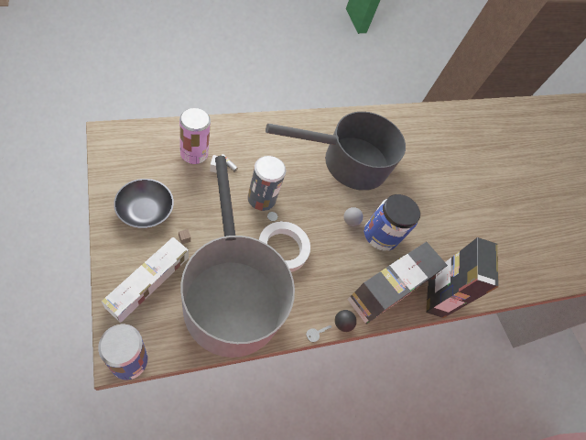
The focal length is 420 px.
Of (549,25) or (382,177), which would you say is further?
(549,25)

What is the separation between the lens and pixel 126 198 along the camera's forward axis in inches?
34.79

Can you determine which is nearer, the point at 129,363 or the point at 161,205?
the point at 129,363

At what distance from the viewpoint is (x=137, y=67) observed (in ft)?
7.369

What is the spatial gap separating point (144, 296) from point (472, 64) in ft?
6.390

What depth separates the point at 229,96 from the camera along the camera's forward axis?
7.478 ft

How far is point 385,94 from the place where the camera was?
254.9 centimetres

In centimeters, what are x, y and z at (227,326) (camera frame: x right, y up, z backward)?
(-12.7, -20.5, -80.4)

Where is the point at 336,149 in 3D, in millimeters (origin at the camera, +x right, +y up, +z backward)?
(99, 163, -995)

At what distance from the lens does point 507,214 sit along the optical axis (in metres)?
1.109

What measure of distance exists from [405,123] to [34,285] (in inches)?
57.48

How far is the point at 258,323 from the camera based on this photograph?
32.34 inches

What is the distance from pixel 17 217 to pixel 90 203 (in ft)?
3.559

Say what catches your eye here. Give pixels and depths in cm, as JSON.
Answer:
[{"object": "can", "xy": [265, 182], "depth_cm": 85.9}, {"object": "box", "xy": [146, 280], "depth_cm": 77.6}, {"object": "bowl", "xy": [144, 203], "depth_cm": 89.5}]

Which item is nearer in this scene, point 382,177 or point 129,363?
point 129,363

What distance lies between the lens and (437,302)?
0.884 metres

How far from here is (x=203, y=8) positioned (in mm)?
2608

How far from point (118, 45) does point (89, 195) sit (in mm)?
1780
